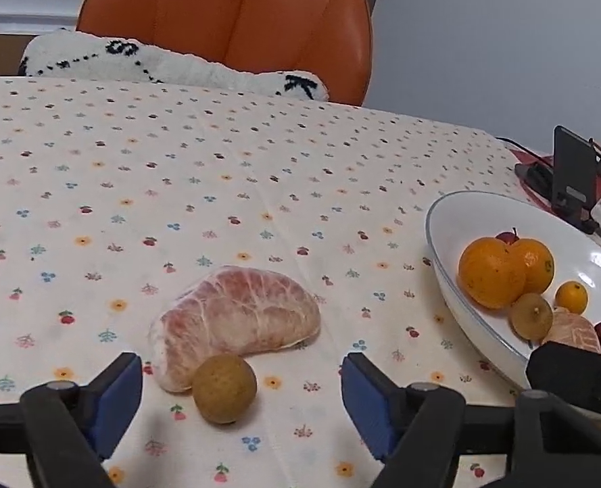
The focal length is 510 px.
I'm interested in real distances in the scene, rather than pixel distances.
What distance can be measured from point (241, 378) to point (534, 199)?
0.43 metres

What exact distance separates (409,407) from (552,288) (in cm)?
28.4

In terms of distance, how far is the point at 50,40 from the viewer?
67.1 centimetres

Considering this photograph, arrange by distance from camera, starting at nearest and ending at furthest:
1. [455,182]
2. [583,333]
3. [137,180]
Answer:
[583,333] < [137,180] < [455,182]

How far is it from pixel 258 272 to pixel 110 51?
0.59m

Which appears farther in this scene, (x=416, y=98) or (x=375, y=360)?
(x=416, y=98)

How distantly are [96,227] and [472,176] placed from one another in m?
0.38

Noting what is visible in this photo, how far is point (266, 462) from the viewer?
18.2 cm

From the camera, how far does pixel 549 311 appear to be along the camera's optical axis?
10.82 inches

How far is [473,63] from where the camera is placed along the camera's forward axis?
4.323 ft

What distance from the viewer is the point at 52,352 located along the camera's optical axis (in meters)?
0.19

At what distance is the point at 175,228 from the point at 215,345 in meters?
0.10

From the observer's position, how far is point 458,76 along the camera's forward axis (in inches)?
54.21

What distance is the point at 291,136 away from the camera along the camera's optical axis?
0.44 meters

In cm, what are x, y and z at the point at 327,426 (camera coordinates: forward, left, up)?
(20.5, -1.3, -7.7)

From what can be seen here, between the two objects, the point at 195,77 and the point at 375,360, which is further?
the point at 195,77

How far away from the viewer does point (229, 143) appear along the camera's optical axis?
399mm

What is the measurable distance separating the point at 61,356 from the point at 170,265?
0.272ft

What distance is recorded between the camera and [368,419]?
0.12 m

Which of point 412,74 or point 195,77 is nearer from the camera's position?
point 195,77

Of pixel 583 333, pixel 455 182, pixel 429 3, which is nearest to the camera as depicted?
pixel 583 333

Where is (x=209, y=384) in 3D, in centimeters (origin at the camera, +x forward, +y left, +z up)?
(17.9, 3.3, -5.2)

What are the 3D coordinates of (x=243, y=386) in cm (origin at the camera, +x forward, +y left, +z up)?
(18.6, 2.1, -5.4)
